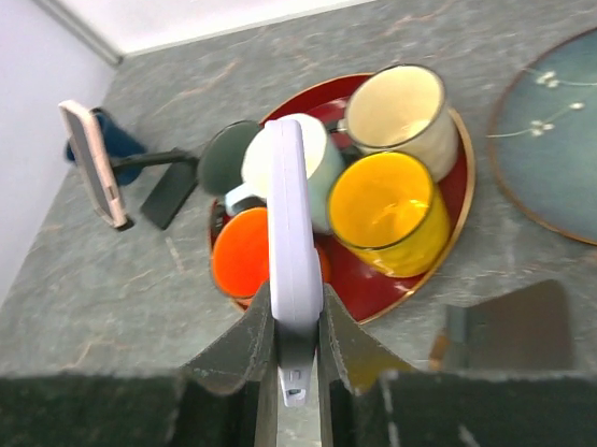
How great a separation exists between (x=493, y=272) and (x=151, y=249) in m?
0.436

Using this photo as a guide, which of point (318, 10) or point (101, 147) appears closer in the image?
point (101, 147)

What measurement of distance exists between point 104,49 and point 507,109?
83.6cm

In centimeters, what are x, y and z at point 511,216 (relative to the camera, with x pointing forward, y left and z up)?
(36.1, -18.5, 0.6)

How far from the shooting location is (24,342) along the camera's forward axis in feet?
2.112

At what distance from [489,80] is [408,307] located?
9.81 inches

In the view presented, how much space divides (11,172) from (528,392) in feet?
3.095

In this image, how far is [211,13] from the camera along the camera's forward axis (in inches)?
28.52

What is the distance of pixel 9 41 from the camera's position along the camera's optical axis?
775mm

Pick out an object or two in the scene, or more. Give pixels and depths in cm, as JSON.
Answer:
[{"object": "phone", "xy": [289, 222], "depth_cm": 11.5}]

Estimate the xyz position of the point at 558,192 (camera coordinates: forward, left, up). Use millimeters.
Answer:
(339, -213, 25)

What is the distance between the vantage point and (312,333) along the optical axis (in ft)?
0.353

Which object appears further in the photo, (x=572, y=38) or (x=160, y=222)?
(x=160, y=222)

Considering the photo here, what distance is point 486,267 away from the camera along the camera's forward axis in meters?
0.353

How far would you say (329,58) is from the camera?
1.844 ft

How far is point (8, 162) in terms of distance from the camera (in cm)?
78.3

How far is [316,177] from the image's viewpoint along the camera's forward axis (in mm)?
345

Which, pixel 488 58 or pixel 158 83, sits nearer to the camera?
pixel 488 58
